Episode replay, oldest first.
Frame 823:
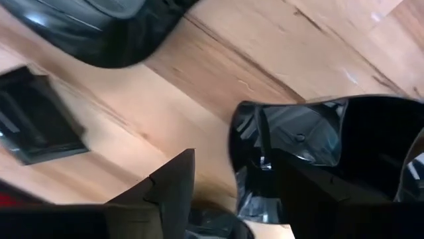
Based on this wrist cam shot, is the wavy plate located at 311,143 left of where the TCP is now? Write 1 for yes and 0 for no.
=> 0
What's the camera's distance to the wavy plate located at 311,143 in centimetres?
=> roughly 13.5 centimetres
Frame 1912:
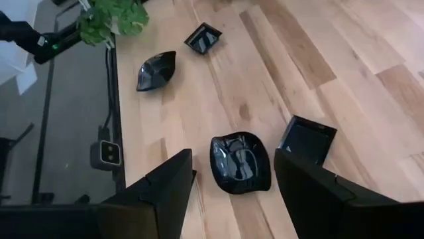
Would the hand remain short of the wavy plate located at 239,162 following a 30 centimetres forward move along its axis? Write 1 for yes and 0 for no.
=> 0
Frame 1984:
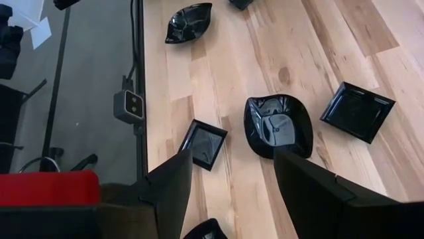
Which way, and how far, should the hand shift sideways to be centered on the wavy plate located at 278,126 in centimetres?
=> right by 7.2 centimetres
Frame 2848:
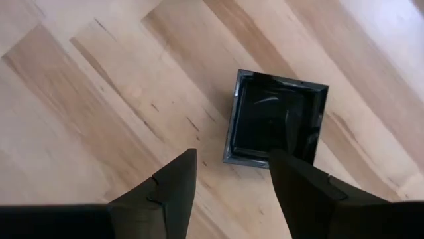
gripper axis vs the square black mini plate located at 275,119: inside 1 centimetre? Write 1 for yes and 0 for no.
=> 0
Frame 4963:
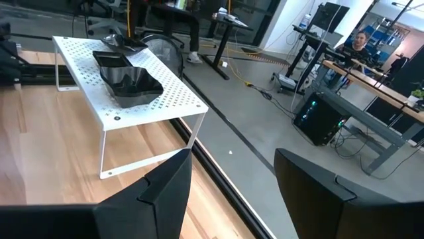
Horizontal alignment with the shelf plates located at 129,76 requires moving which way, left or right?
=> left
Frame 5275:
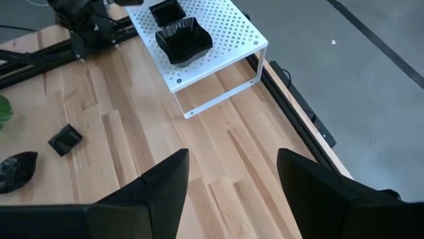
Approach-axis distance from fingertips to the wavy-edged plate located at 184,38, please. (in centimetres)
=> roughly 36.2 centimetres
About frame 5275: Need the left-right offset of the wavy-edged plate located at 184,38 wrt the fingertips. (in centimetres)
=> left by 7.5 centimetres
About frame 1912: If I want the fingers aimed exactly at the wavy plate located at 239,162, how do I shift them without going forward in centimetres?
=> right by 2.4 centimetres / down by 11.2 centimetres
